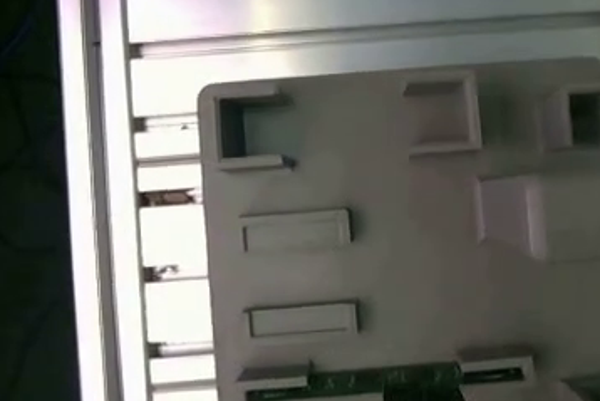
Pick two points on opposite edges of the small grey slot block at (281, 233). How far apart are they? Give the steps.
Physical size ≈ 5.5 cm
Opposite edges: (241, 236), (349, 228)
Size in the image = sqrt((349 - 241)^2 + (236 - 228)^2) = 108 px
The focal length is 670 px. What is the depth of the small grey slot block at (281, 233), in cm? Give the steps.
Distance = focal length * physical size / size in the image = 670 * 5.5 / 108 = 34.1 cm
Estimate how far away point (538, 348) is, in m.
0.347
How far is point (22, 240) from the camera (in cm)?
115.1
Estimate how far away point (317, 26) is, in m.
0.358
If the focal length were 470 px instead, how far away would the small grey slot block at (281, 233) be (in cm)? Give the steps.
Distance = focal length * physical size / size in the image = 470 * 5.5 / 108 = 23.9 cm
